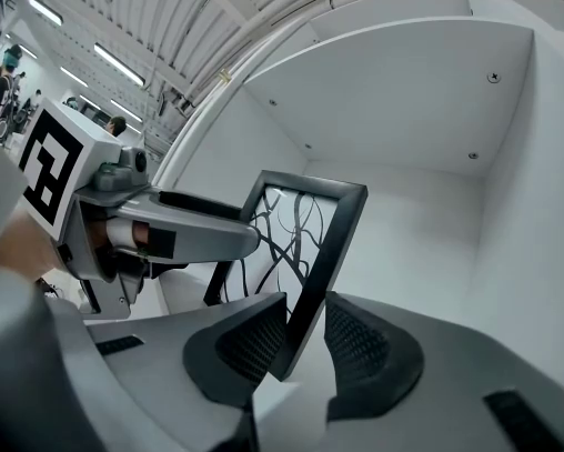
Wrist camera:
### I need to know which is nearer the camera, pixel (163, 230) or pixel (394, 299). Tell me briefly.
It looks like pixel (163, 230) is nearer.

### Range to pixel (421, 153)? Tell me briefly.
7.5 inches or so.

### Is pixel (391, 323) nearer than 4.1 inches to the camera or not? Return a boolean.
True

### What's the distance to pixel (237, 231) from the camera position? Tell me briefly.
Close to 4.8 inches.

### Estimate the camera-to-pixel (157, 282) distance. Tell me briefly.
The camera is 6.2 inches from pixel (157, 282).

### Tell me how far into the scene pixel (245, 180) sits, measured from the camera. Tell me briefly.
Around 11.7 inches.

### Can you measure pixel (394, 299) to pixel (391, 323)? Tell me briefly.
I get 8.3 inches.

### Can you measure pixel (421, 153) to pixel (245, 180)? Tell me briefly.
~11.8 inches

